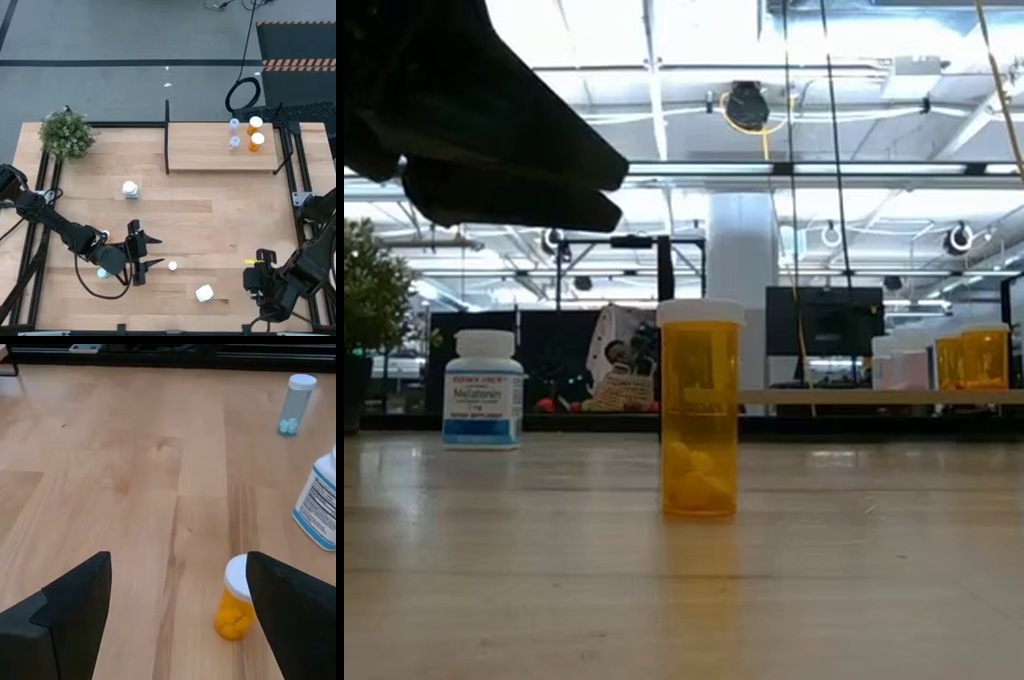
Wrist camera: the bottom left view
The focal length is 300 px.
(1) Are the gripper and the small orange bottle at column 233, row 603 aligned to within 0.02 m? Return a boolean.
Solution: False
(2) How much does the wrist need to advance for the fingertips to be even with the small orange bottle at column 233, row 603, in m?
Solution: Around 0.041 m
